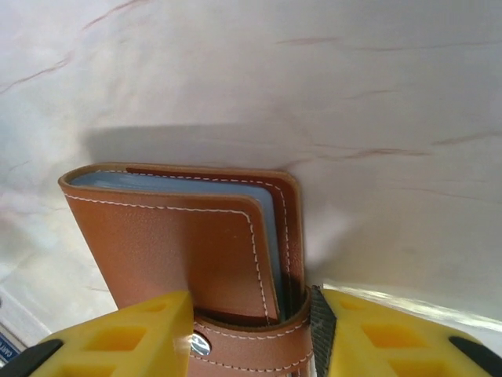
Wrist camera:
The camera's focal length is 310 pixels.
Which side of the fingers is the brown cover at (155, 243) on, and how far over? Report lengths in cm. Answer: 2.7 centimeters to the left
